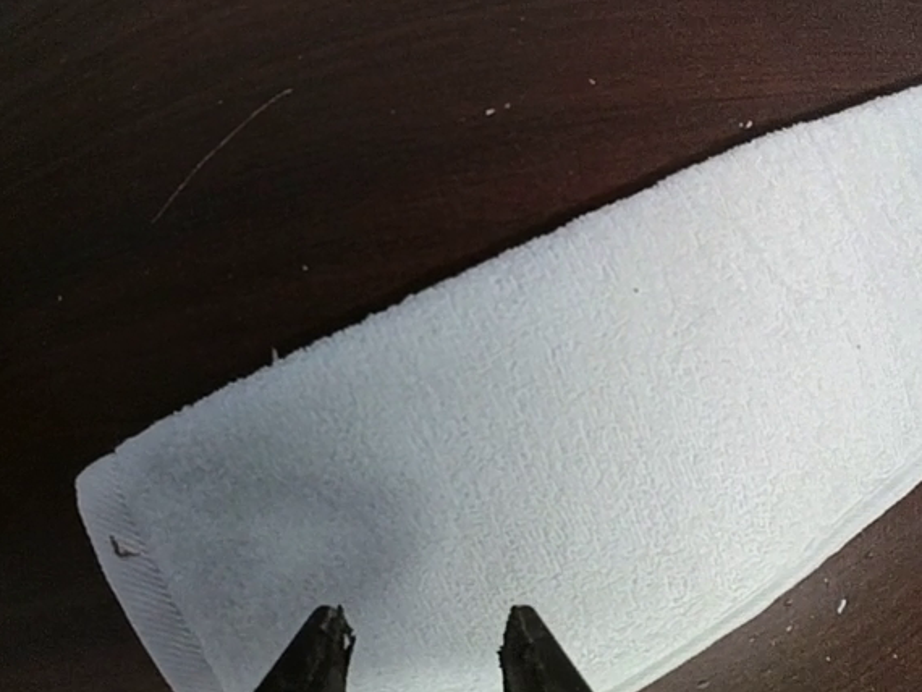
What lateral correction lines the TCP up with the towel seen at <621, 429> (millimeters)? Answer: 51 right
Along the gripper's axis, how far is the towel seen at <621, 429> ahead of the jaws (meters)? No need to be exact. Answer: 0.05
